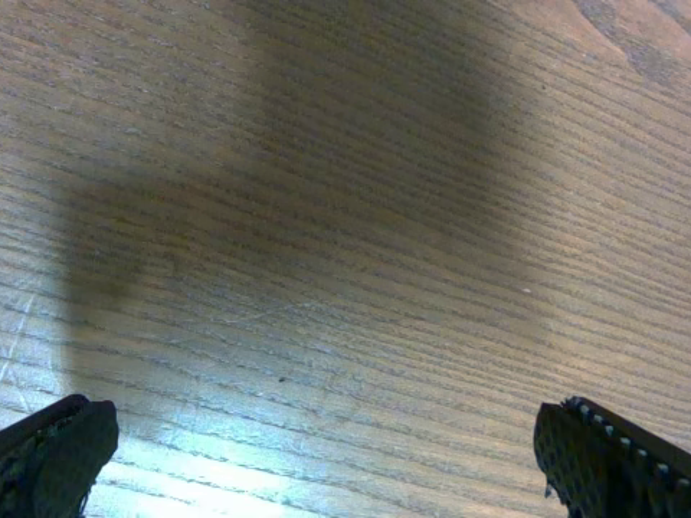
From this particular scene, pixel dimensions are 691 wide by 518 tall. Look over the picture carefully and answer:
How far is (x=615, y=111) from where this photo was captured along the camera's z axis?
0.164 metres

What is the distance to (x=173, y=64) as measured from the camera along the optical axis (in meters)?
0.125

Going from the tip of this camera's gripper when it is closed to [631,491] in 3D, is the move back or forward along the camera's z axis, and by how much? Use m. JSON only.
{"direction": "back", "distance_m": 0.019}

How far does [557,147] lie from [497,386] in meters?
0.083

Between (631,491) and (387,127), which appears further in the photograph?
(387,127)

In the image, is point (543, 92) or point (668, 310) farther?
point (668, 310)

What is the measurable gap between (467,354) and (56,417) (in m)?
0.119

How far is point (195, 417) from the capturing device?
0.441ft

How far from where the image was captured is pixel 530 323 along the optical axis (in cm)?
16.2

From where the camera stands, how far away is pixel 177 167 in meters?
0.128

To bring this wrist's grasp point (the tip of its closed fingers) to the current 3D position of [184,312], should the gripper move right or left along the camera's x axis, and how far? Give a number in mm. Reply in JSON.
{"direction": "left", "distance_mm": 41}

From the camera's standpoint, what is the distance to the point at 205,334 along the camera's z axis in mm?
133

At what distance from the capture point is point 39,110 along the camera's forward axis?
0.385 ft

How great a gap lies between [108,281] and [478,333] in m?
0.115

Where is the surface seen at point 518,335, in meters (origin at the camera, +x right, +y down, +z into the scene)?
(0.059, 0.026, 0.161)

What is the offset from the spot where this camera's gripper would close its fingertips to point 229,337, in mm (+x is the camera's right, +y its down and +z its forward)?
(-29, -11, 40)

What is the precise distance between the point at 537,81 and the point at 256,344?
12.3 centimetres

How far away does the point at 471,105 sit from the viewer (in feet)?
0.490

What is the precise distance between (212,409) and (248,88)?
0.093m

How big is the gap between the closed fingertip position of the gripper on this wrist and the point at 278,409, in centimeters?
5.0

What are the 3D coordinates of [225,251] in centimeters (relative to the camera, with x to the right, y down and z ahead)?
(-3.5, -0.2, 13.3)

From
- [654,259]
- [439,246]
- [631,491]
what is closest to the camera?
[631,491]

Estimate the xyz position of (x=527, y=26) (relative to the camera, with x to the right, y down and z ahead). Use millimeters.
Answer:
(59, -75, 152)

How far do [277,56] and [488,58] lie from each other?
67 millimetres

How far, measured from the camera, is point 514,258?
0.518 feet

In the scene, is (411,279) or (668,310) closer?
(411,279)

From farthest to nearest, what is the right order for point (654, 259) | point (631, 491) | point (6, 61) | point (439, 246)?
point (654, 259), point (439, 246), point (6, 61), point (631, 491)
